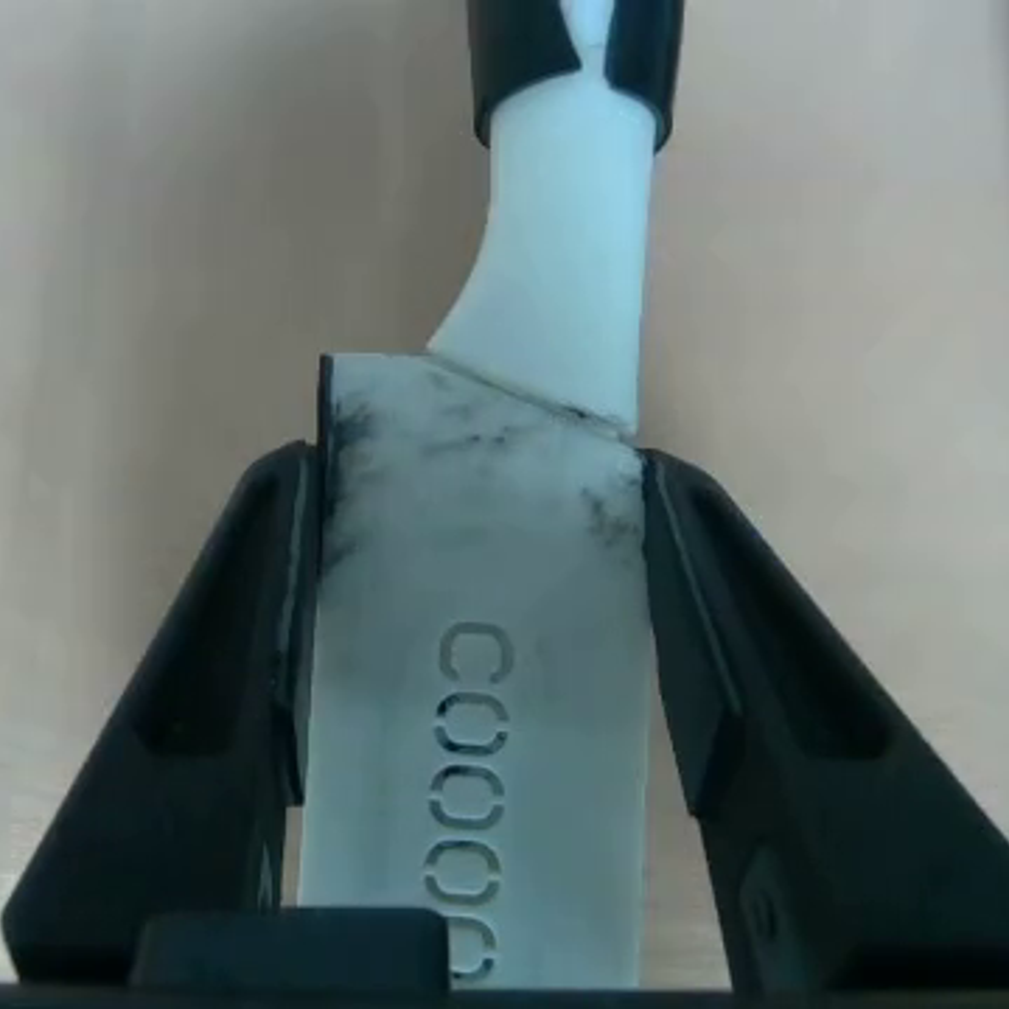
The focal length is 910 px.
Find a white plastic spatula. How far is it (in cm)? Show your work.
Location: (480, 676)
Endpoints: (328, 482), (639, 496)
Size in pixels = sqrt((639 - 328)^2 + (496 - 482)^2) = 311 px
True size: about 4.4 cm
Depth = focal length * true size / size in pixels = 910 * 4.4 / 311 = 12.9 cm
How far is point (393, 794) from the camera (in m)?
0.120
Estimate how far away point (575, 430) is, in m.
0.131
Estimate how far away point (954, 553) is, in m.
0.205
